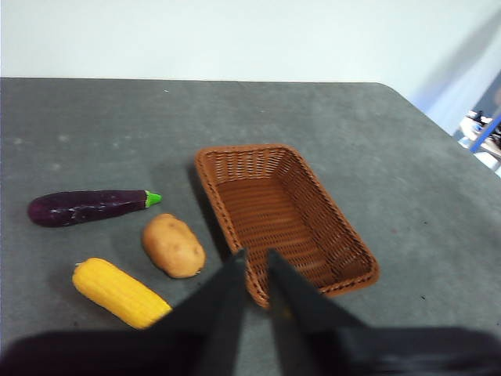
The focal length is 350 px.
Question: What length does the potato have? Tell me briefly.
Answer: 90 millimeters end to end.

Question: Can you estimate how wide the potato actually is? Tell me briefly.
Answer: I'd put it at 60 millimeters.

Question: How much jaw opening does the eggplant require? Tell me briefly.
Answer: 38 millimeters

Question: Who's closer to the camera, the basket or the potato? Tell me briefly.
Answer: Closer: the potato

